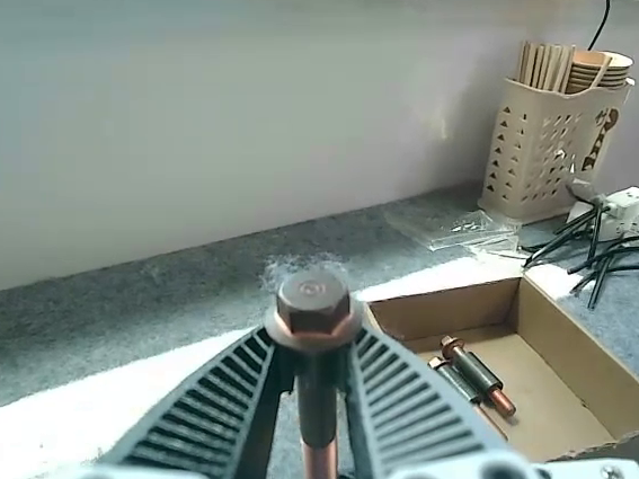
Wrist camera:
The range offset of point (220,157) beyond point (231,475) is 16.2 inches.
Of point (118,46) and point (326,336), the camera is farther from point (118,46).
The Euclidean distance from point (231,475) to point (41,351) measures 14.5 inches.
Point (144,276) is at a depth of 18.8 inches.
